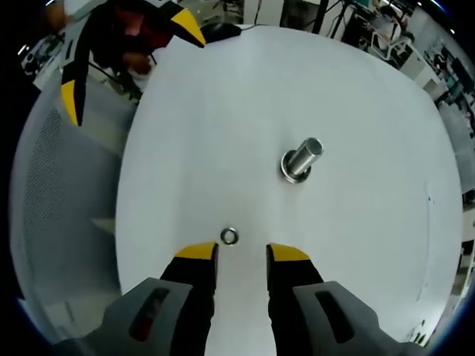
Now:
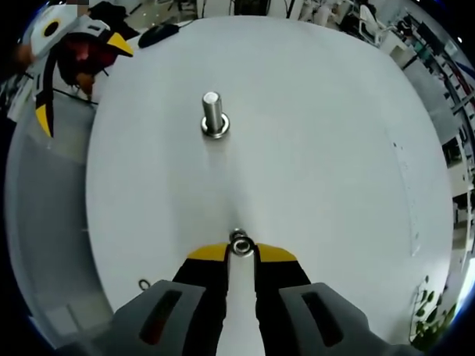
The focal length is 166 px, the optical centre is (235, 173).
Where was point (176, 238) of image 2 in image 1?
[231, 281]
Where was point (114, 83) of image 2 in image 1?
[163, 77]
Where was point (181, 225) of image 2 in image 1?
[239, 269]
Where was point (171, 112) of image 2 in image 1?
[239, 133]
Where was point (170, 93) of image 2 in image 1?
[238, 109]
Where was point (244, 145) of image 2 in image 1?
[317, 192]
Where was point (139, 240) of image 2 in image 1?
hidden
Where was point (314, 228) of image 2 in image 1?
[356, 278]
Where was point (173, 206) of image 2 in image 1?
[234, 248]
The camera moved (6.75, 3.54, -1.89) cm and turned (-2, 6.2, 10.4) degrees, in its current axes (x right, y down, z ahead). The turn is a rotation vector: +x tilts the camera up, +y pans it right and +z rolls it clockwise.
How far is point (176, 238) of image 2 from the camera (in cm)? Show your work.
Same point in image 1: (231, 281)
Lens distortion: too large to triangulate
Estimated depth ≈ 17.4 cm
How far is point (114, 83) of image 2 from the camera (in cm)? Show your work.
Same point in image 1: (163, 77)
Lens distortion: too large to triangulate
Estimated depth ≈ 23.9 cm
